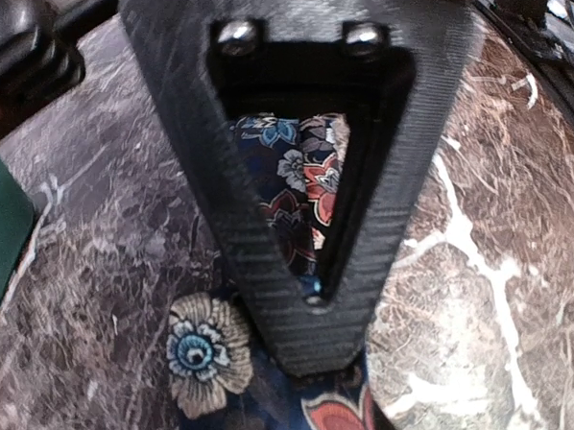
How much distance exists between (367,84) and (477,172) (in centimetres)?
11.5

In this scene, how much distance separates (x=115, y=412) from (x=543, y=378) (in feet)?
0.526

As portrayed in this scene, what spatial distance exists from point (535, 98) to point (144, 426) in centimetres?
29.1

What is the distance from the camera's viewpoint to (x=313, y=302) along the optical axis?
0.060 metres

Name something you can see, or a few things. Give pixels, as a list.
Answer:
- floral fabric [301, 192]

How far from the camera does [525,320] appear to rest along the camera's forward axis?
0.101 metres

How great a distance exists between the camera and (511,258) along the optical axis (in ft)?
0.382

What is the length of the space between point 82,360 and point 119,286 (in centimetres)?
3.7

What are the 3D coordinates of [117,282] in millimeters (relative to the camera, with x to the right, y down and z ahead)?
(-74, 30, 129)

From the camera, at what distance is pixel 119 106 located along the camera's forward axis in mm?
217

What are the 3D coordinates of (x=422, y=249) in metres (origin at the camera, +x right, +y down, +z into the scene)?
(0.055, 0.014, 0.125)

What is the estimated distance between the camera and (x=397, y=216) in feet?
0.179

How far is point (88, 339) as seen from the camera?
114 mm

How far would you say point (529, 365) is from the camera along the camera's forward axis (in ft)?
0.296

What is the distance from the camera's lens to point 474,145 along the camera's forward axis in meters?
0.156

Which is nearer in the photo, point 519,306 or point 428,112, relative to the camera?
point 428,112

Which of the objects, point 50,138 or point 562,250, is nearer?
point 562,250

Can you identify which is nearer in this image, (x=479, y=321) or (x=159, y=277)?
(x=479, y=321)
